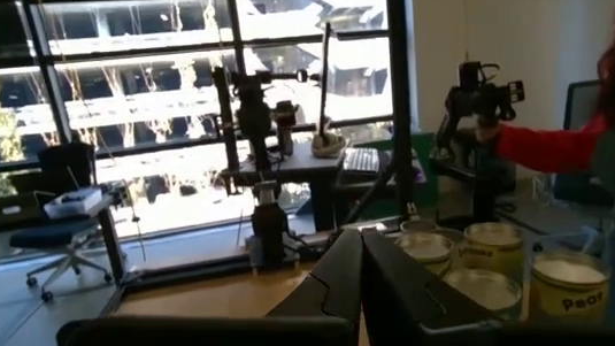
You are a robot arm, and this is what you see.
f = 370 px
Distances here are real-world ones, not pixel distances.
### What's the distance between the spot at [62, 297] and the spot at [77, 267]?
0.4 m.

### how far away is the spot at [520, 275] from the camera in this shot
0.4 m.

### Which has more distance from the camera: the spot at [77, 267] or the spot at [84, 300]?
The spot at [77, 267].

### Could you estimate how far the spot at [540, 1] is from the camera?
3.1 m.

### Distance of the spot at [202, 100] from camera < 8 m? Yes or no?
Yes.

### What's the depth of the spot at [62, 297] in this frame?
2.8 m.

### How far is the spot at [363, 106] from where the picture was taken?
3.6 m.

